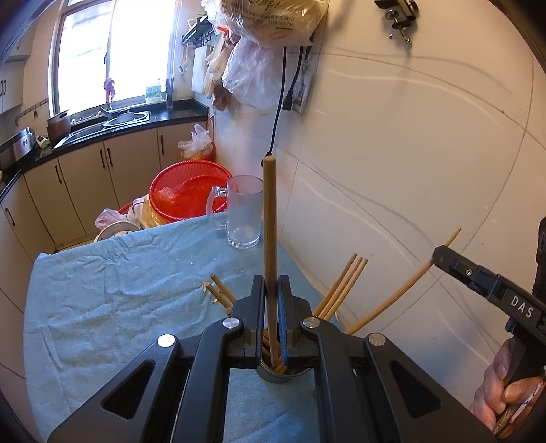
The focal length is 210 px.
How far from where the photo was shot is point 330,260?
539mm

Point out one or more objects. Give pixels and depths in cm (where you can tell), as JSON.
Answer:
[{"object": "glossy red ribbed plastic basin", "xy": [188, 194], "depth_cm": 86.6}, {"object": "frosted clear glass mug", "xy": [242, 215]}]

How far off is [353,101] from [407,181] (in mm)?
192

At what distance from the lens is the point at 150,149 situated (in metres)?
1.122

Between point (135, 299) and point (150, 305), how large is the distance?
0.123ft

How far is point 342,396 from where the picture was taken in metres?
0.042

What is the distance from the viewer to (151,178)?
1249 mm

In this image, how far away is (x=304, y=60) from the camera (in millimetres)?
396

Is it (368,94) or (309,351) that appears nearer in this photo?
(309,351)

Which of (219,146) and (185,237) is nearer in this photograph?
(185,237)

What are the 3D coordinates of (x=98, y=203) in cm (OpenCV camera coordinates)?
(-122.0, -16.8, 110.2)

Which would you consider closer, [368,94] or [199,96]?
[368,94]

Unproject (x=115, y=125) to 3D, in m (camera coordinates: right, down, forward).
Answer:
(-1.020, -0.666, 0.972)

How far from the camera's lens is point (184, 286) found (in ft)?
1.243

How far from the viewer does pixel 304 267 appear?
0.655 m

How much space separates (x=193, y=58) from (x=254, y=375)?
181.6 cm

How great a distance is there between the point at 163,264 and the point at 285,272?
0.876ft

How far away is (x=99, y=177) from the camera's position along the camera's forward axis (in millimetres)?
1009
